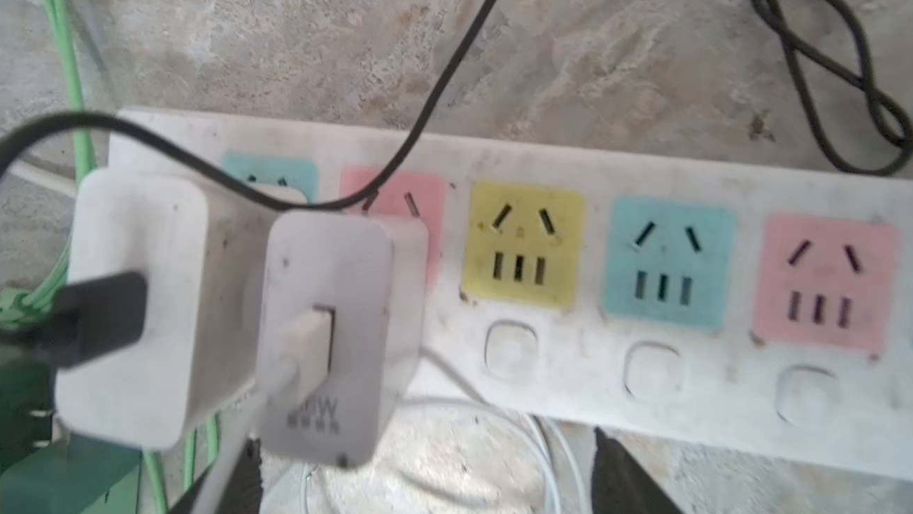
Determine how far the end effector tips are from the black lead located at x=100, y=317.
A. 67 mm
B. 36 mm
A. 67 mm
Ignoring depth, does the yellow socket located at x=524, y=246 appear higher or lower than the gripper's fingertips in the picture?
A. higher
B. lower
A. higher
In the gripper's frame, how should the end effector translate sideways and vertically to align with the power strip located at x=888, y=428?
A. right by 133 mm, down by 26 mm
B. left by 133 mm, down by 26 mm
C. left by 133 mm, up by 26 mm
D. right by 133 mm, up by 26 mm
A. right by 133 mm, down by 26 mm
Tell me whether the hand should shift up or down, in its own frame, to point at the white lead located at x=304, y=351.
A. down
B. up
B. up
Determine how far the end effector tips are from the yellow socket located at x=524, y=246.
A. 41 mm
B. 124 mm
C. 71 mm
C. 71 mm
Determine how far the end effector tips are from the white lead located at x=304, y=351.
31 mm
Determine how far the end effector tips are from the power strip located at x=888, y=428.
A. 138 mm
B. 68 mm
A. 138 mm
